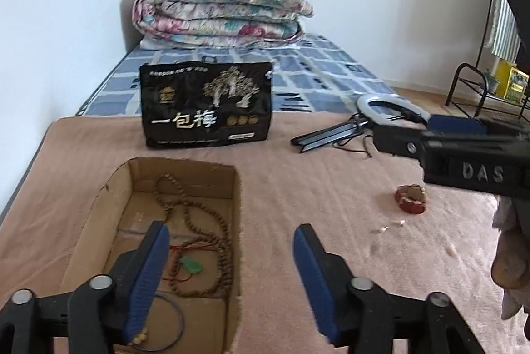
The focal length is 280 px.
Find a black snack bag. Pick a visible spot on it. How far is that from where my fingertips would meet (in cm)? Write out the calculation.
Where the fingertips would meet: at (228, 230), depth: about 13.1 cm
Black snack bag: at (208, 111), depth: about 48.7 cm
Forward = object depth - fingertip depth = 48.7 - 13.1 = 35.6 cm
Right of the fingertips: about -3.7 cm
Down from the fingertips: about -11.4 cm
Total distance = sqrt(forward^2 + right^2 + down^2) = sqrt(35.6^2 + (-3.7)^2 + (-11.4)^2) = 37.6 cm
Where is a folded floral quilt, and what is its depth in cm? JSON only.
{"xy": [221, 11], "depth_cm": 101.6}
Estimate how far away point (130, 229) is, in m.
0.349
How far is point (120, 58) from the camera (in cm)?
100.6
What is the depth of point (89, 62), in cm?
72.0
